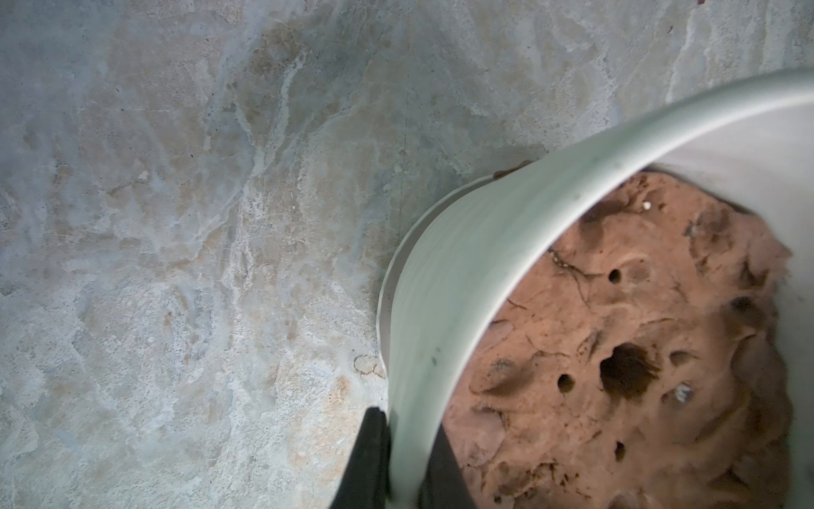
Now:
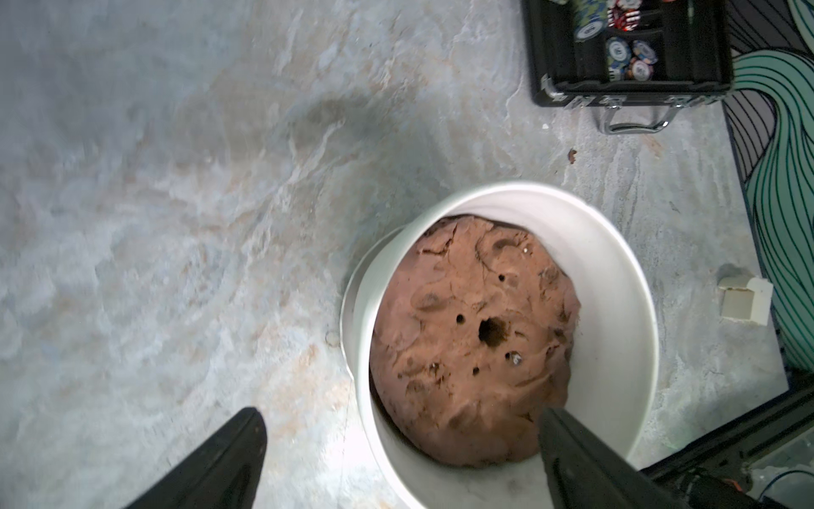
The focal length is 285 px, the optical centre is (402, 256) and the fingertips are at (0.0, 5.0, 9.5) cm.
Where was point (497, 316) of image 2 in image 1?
[628, 341]
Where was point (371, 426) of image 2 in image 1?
out of view
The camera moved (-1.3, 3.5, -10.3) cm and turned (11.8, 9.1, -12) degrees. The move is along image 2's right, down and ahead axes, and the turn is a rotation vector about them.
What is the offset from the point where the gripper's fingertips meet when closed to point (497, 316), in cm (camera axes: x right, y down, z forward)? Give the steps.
In image 1: (628, 341)
Lens distortion: small
Without the rotation = (628, 341) rotated by (-11.8, -9.1, 12) degrees = (552, 439)
Parallax in y = 439 - 316 = 123 px
Pixels from centre = 439 - 256 = 183 px
Depth = (focal length * move down - pixels from centre * move ahead) / parallax = (285 * 3.5 - 183 * (-10.3)) / 123 = (997.5 - (-1884.9)) / 123 = 2882.4 / 123 = 23.4 cm
Right of the camera ~ 7.8 cm
Down from the camera ~ 4.6 cm
From the fingertips = (right, down, depth) - fingertips = (7.8, 4.6, 23.4) - (0.0, 5.0, 9.5) = (7.8, -0.4, 13.9) cm
Is that point where the fingertips would close? no
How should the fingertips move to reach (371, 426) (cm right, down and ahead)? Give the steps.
In image 1: out of view, so can't triangulate
Estimated depth ~ 15.2 cm
Right of the camera ~ -1.7 cm
Down from the camera ~ 8.5 cm
From the fingertips = (right, down, depth) - fingertips = (-1.7, 8.5, 15.2) - (0.0, 5.0, 9.5) = (-1.7, 3.5, 5.7) cm
Is that point where the fingertips would close? no
